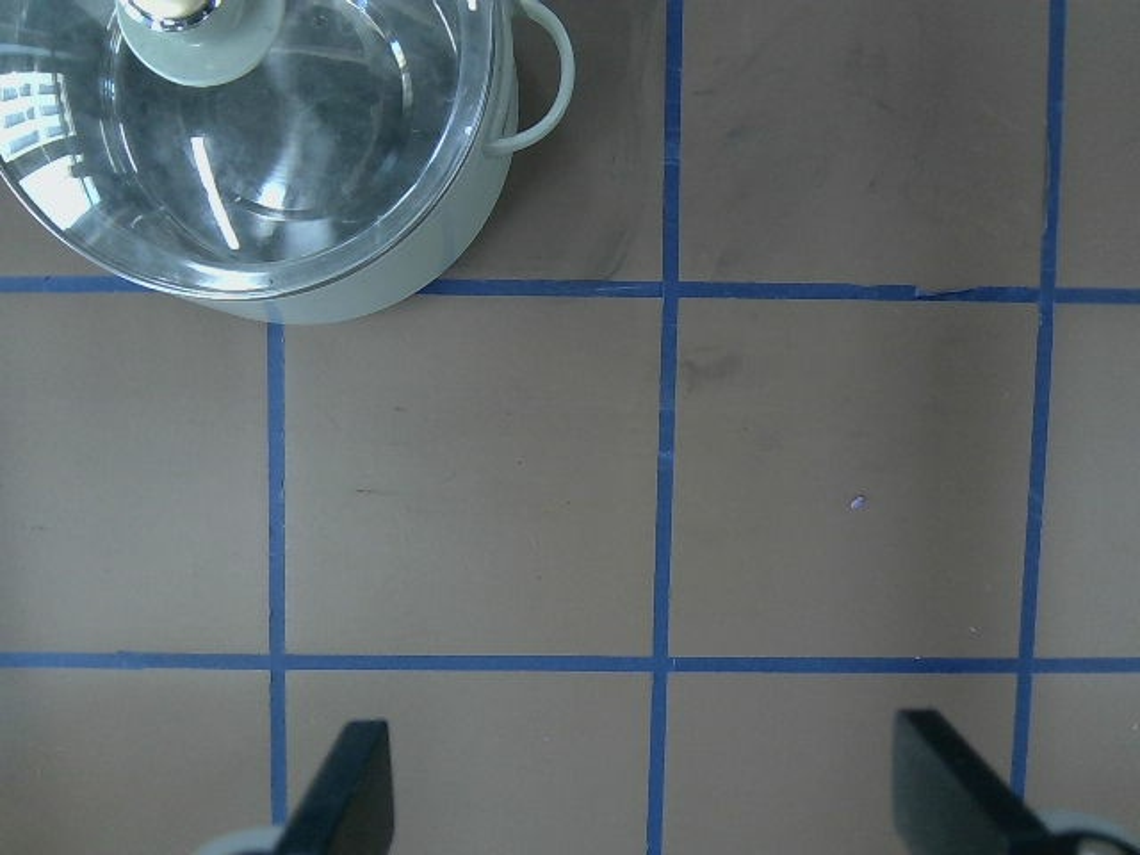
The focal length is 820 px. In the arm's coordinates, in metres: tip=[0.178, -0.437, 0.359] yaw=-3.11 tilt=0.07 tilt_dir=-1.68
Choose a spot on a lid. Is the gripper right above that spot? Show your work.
Lid: pixel (236, 150)
Going straight down, the gripper lands at: (590, 507)
Gap right in the picture ≈ -0.179 m
Gap up in the picture ≈ 0.197 m
Picture right, in the arm's axes = (cos(yaw), sin(yaw)) = (cos(-3.11), sin(-3.11)) = (-1.000, -0.032)
Picture up, in the arm's axes = (-sin(yaw), cos(yaw)) = (0.032, -1.000)
Move = gap right × picture right + gap up × picture up = -0.179 × (-1.000, -0.032) + 0.197 × (0.032, -1.000) = (0.185, -0.191) m
New position = tip + move = (0.178, -0.437) + (0.185, -0.191) = (0.363, -0.628) m
Length of the move = √(0.185² + (-0.191)²) = 0.266 m
Lined up (within 0.02 m)? 0.266 ≥ 0.02, so no
